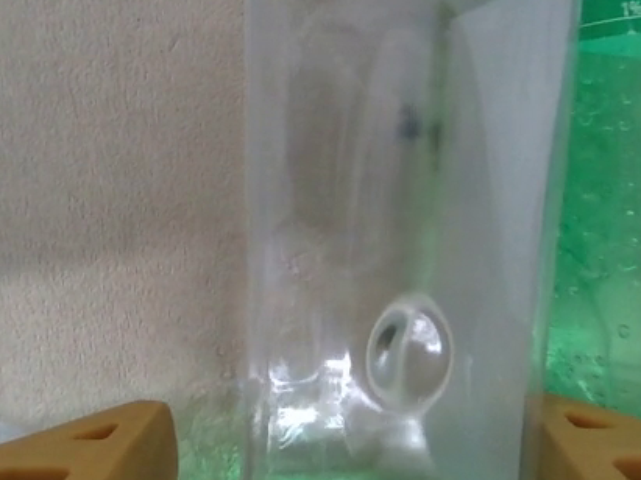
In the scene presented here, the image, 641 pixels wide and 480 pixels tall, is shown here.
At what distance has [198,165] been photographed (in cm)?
12.9

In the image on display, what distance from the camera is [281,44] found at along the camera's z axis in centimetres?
12.6

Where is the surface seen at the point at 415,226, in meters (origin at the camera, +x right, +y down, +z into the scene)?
(0.021, -0.003, 0.135)

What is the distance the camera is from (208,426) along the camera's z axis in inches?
5.60

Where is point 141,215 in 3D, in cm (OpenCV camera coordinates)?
(-3.8, -0.5, 13.0)

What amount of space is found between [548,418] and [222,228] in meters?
0.078

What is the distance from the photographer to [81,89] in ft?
0.405

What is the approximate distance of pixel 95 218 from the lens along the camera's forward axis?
129 millimetres

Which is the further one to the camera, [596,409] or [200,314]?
[200,314]

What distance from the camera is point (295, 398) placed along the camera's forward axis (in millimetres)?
141

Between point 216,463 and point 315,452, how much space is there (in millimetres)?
24

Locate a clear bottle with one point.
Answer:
[400, 222]

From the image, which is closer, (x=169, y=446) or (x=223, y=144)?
(x=169, y=446)

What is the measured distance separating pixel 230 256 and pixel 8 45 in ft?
0.203

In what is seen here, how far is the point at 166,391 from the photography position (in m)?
0.139

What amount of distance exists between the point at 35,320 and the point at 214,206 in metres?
0.045

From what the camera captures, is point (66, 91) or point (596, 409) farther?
point (66, 91)

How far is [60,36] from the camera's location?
0.395 ft
